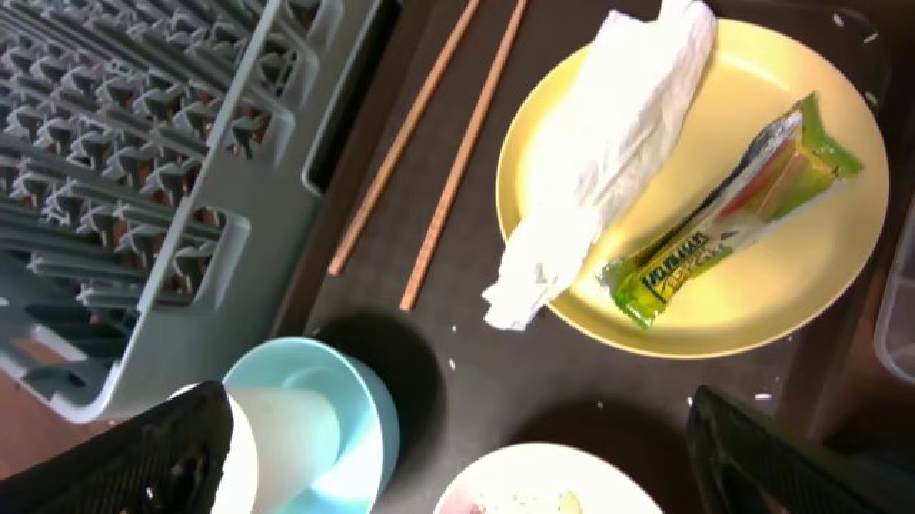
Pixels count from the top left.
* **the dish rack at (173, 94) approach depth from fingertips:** 33.9 cm
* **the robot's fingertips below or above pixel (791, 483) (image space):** Above
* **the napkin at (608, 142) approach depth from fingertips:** 17.4 cm
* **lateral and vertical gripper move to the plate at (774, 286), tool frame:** Right: 16.0 cm, down: 3.9 cm
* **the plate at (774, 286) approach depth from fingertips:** 13.3 cm
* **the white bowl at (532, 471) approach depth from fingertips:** 9.5 cm
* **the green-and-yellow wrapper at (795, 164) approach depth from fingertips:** 15.7 cm
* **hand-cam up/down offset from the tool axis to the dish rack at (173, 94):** Up: 3.3 cm
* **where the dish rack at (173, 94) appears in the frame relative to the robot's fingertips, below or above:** Above
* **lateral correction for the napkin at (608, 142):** Right
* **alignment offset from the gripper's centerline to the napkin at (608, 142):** Right: 8.0 cm, up: 2.4 cm
